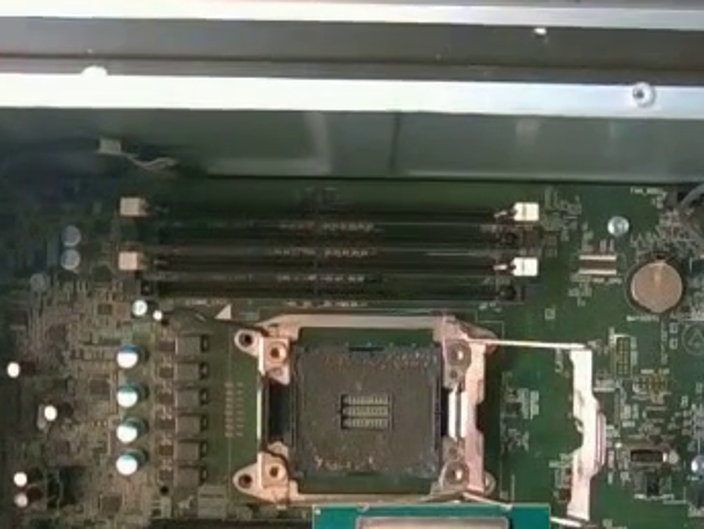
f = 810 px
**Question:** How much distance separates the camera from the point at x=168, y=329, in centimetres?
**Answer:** 32.2 centimeters

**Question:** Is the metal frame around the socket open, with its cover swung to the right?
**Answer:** Yes, the cover is swung open to the right of the socket.

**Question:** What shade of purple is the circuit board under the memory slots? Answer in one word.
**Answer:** Green

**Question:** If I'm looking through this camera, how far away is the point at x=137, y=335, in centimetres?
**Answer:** 32.3 centimeters

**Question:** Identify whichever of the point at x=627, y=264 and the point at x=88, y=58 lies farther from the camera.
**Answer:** The point at x=627, y=264

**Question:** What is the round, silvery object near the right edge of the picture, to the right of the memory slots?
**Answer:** It is a coin cell battery.

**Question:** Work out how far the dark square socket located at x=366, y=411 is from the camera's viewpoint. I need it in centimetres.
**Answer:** 31.6 centimeters

